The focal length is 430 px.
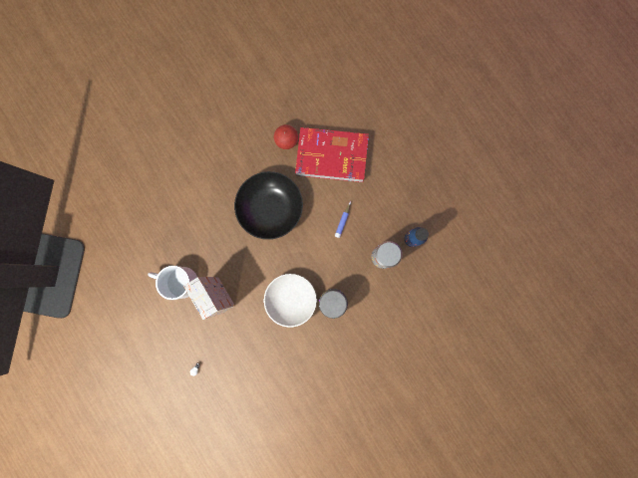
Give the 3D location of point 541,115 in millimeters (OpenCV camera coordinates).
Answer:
(621, -346, 1209)

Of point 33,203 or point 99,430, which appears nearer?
point 33,203

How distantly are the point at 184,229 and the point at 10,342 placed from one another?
0.513m

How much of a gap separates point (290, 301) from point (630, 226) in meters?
0.942

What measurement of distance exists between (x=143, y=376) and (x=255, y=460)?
377mm

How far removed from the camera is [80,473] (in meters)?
1.160

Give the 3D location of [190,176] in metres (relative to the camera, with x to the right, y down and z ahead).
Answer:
(-0.361, -0.176, 1.225)

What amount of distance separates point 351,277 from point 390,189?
26.6 cm

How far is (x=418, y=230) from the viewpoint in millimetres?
1058

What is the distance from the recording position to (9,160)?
124.6 centimetres

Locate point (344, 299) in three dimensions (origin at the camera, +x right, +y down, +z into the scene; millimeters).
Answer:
(63, 150, 1078)

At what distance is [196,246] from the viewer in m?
1.206

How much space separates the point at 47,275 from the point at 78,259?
83mm

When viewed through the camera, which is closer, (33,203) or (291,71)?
(33,203)

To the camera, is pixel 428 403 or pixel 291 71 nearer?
pixel 428 403

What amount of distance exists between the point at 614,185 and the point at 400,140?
0.595 metres

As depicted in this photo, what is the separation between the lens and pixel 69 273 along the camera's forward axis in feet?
3.938

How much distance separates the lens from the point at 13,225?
1042 mm

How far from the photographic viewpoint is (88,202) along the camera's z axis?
122.7cm

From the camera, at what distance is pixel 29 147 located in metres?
1.247

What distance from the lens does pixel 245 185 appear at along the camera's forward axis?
46.32 inches
